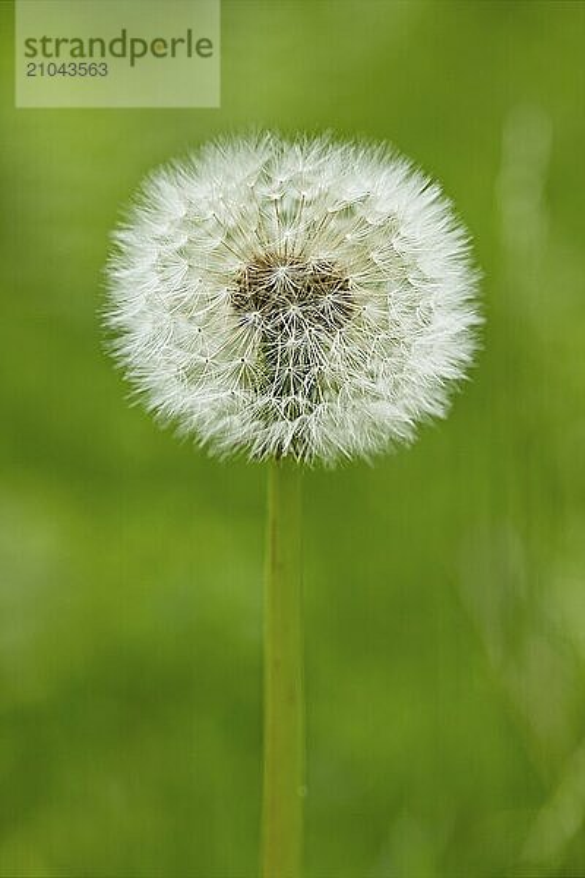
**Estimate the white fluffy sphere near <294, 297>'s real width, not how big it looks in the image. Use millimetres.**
46

